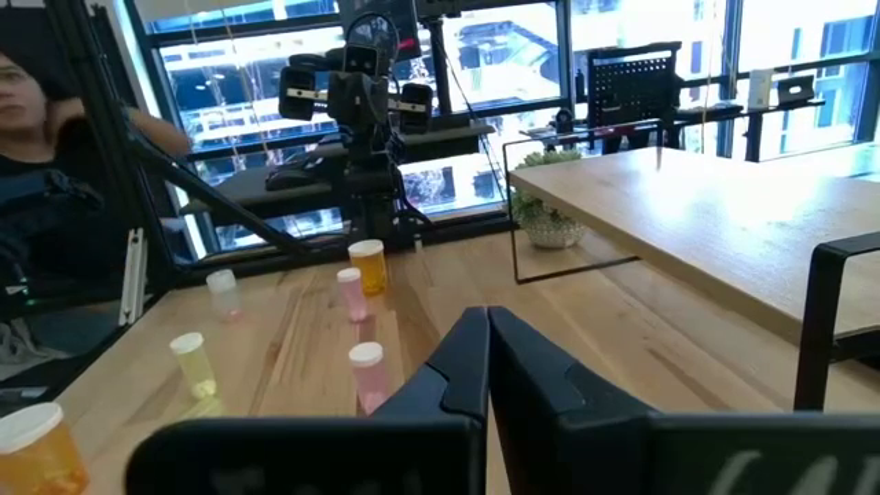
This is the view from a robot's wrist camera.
is the white cap at [29, 424] on the left of the claw?
A: No B: Yes
B
Thinking about the pink bottle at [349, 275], would the white cap at [29, 424] need to go farther away from the camera or closer to the camera to end up in the same spot?
A: farther B: closer
A
Determine if the white cap at [29, 424] sits right or left of the pink bottle in the picture.
A: right B: left
B
Which vertical direction in the frame gets the pink bottle over to the white cap at [29, 424]?
A: down B: up
A
